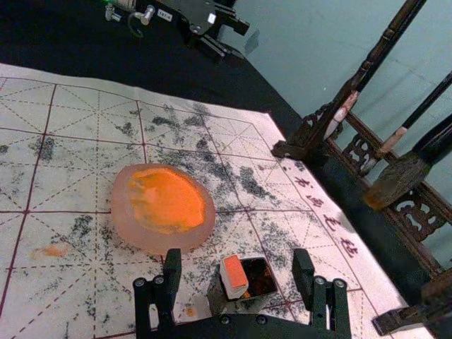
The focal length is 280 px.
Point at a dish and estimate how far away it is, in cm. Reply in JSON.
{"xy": [131, 229], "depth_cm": 21.9}
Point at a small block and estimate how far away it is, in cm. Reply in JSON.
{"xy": [233, 276], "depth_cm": 15.2}
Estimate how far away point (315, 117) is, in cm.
39.5
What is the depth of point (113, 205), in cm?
23.1
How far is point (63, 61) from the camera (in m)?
0.399
